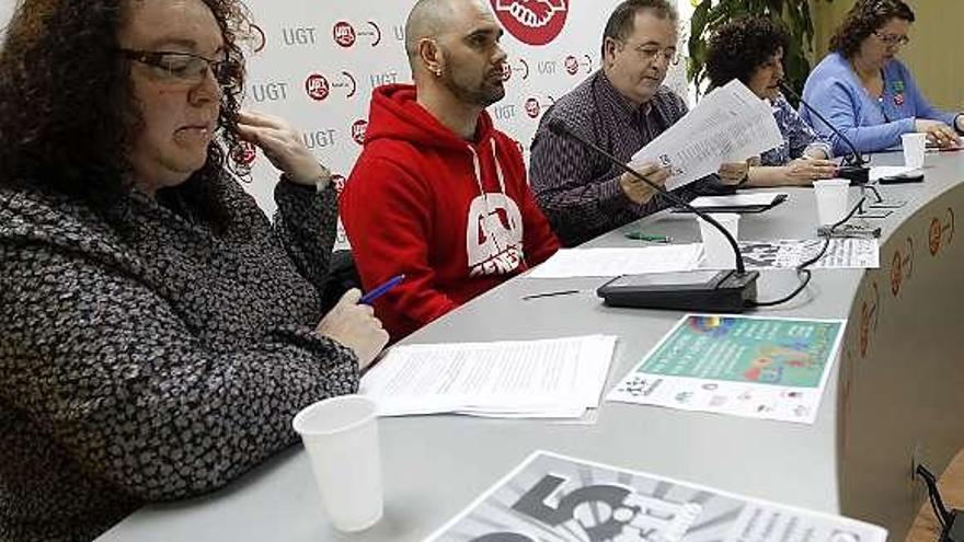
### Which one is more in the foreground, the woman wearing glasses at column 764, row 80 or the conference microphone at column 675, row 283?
Should be the conference microphone.

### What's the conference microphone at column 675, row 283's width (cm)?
15 centimetres or so.

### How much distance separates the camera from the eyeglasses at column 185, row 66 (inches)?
Close to 43 inches.

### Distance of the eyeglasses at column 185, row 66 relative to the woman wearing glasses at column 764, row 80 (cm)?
My estimate is 168 centimetres.

